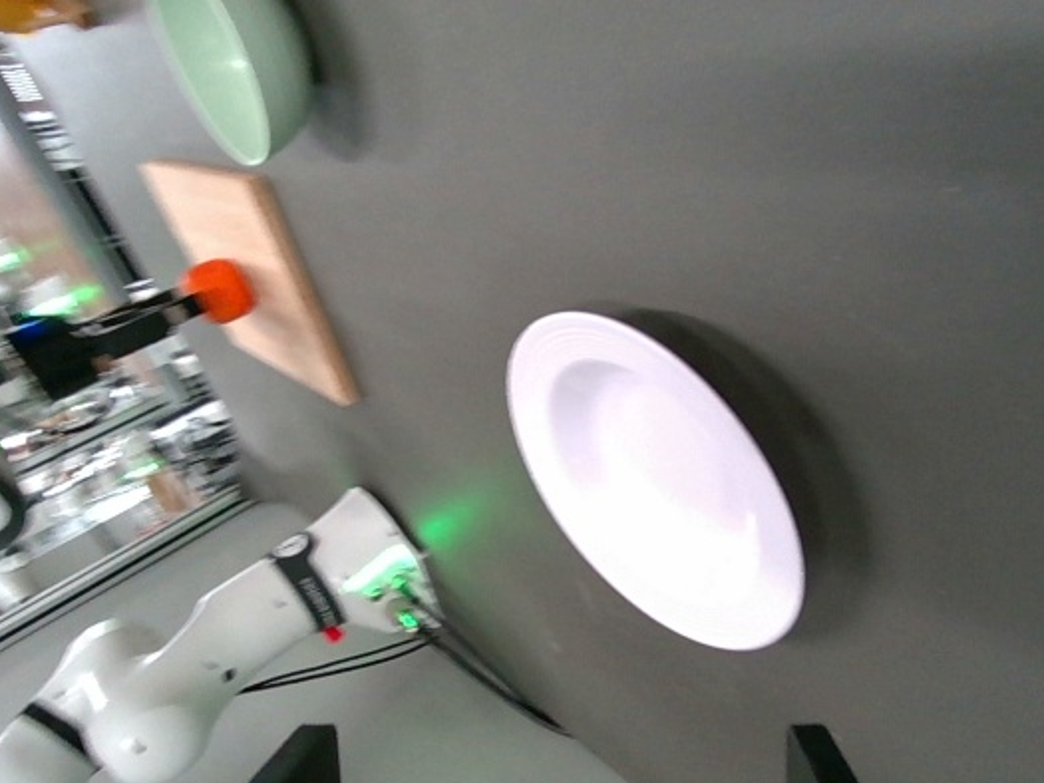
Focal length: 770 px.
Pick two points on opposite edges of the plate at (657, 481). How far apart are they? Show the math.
Real size: about 21.1 cm
Opposite edges: (535, 321), (774, 639)
Apparent size = sqrt((774 - 535)^2 + (639 - 321)^2) = 398 px
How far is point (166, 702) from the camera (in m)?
0.791
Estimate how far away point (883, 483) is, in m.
0.344
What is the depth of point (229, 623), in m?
0.858
